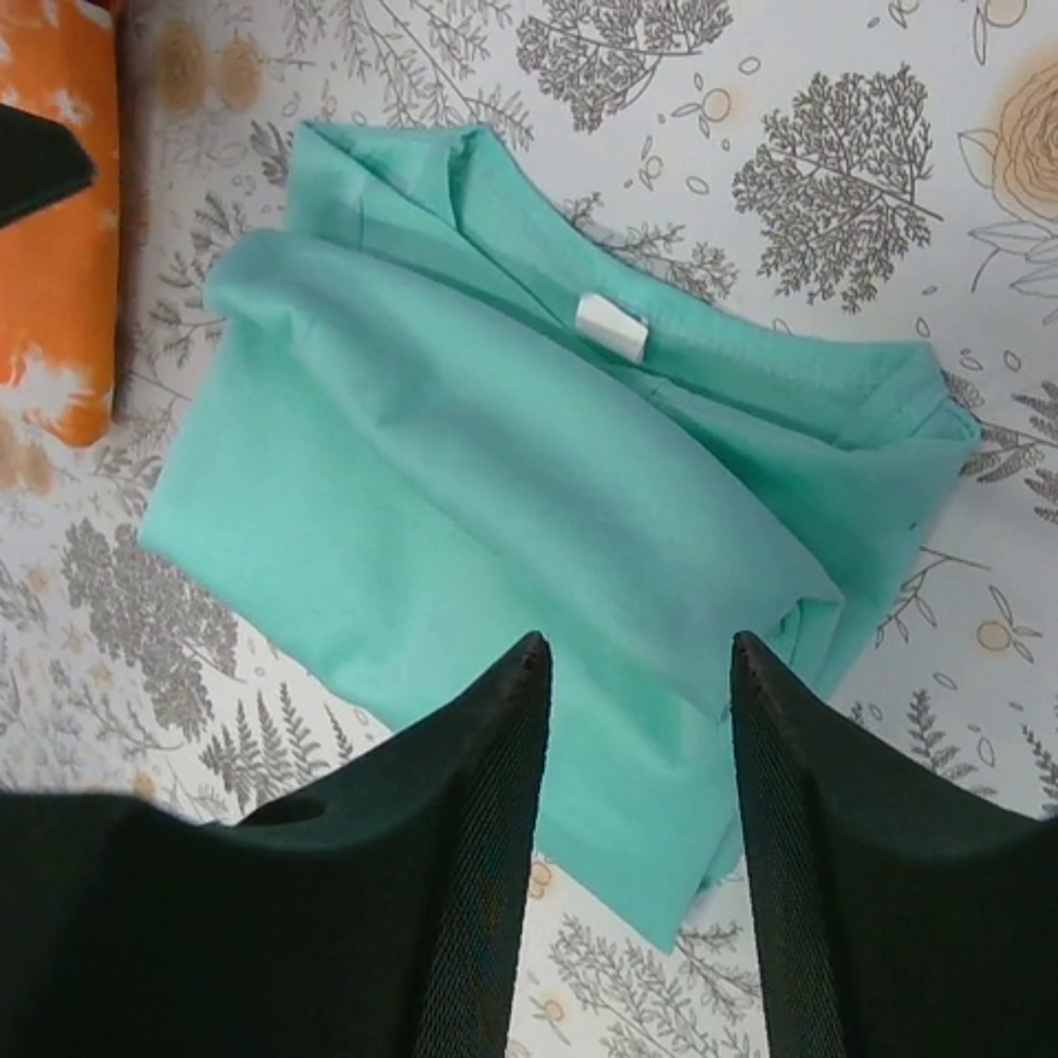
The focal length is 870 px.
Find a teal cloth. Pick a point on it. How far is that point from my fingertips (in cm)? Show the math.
Where the fingertips would meet: pixel (638, 650), depth ≈ 14.9 cm
Teal cloth: pixel (417, 474), depth ≈ 23.7 cm
Ahead = object depth - fingertip depth = 23.7 - 14.9 = 8.8 cm
Right of the fingertips ≈ -6.1 cm
Down from the fingertips ≈ -3.7 cm
Total distance = sqrt(ahead^2 + right^2 + down^2) = sqrt(8.8^2 + (-6.1)^2 + (-3.7)^2) = 11.3 cm
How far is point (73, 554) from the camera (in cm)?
47.3
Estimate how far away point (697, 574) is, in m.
0.207
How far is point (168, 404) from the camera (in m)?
0.407
